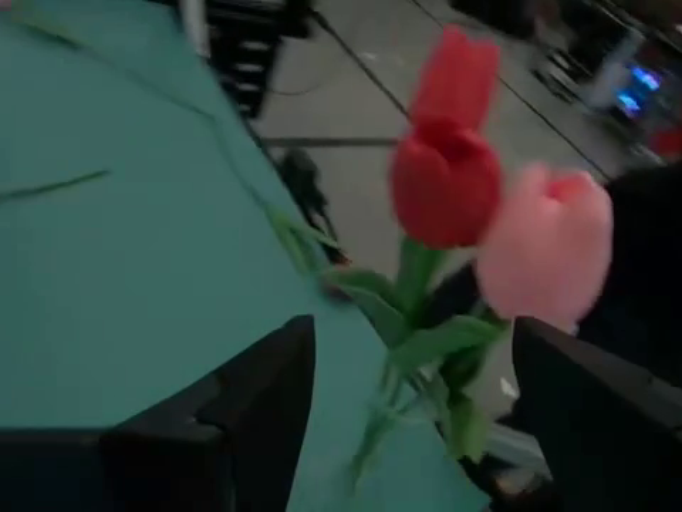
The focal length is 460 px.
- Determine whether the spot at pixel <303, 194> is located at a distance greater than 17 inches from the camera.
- yes
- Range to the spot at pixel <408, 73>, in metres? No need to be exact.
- 3.40 metres
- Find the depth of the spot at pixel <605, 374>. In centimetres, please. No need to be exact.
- 7 centimetres
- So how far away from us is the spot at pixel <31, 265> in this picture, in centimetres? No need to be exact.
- 40 centimetres
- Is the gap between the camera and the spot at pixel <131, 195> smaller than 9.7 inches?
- no
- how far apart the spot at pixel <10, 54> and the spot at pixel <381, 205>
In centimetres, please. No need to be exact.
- 170 centimetres
